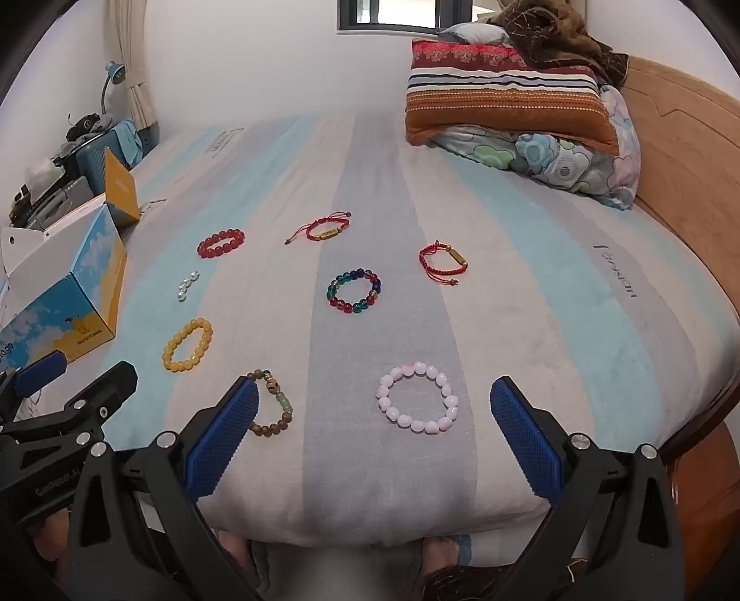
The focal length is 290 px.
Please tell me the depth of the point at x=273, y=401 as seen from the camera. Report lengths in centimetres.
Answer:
In camera coordinates, the point at x=273, y=401 has a depth of 23.6 centimetres.
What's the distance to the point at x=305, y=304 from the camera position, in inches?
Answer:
Looking through the camera, the point at x=305, y=304 is about 12.5 inches away.
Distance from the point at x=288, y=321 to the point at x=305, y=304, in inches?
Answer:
distance from the point at x=305, y=304 to the point at x=288, y=321 is roughly 1.2 inches
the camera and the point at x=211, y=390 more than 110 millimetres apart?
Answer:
yes
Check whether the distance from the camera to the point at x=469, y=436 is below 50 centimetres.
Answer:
yes
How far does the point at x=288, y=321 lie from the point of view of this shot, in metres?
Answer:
The point at x=288, y=321 has a depth from the camera of 0.299 metres.
